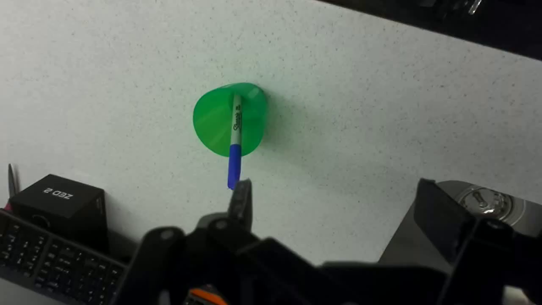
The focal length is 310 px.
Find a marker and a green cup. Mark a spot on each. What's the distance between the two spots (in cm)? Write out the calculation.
Marker: pixel (234, 162), depth ~ 30.1 cm
Green cup: pixel (213, 108), depth ~ 32.7 cm
Difference in the image plane ~ 6.1 cm
Depth difference = 32.7 - 30.1 = 2.6 cm
Straight-line distance = sqrt(difference in the image plane**2 + depth difference**2) = sqrt(6.1**2 + 2.6**2) = 6.6 cm
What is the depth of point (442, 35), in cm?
32.1
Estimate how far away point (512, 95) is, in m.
0.333
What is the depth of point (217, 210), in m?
0.495
